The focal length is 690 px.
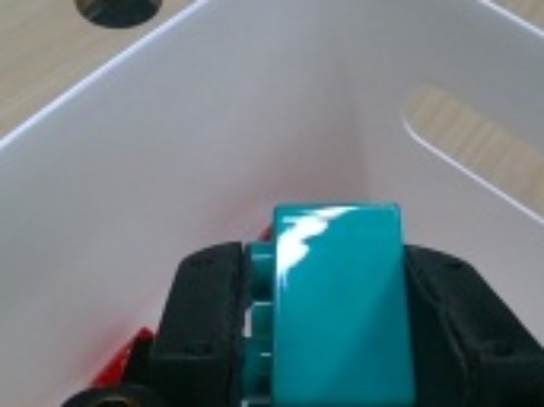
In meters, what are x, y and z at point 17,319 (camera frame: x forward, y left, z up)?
(0.196, 0.074, -0.034)

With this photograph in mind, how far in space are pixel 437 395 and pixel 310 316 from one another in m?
0.018

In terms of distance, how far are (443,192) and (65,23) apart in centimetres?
24.6

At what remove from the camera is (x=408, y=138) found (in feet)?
0.837

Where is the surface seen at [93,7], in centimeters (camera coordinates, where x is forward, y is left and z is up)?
(41.3, 10.4, 11.3)

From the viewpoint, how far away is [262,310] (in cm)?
9.0

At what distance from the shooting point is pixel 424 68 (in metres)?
0.231

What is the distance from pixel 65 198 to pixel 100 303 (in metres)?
0.058

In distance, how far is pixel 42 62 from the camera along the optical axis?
0.378 metres

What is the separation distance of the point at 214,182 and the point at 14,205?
98mm

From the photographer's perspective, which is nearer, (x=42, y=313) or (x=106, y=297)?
(x=42, y=313)

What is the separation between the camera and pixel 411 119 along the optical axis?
0.379 metres

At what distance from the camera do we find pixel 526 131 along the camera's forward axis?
0.221 metres

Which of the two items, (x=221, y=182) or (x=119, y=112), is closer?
(x=119, y=112)

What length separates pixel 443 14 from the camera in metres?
0.214

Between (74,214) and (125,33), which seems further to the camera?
(125,33)

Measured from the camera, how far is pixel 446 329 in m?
0.076
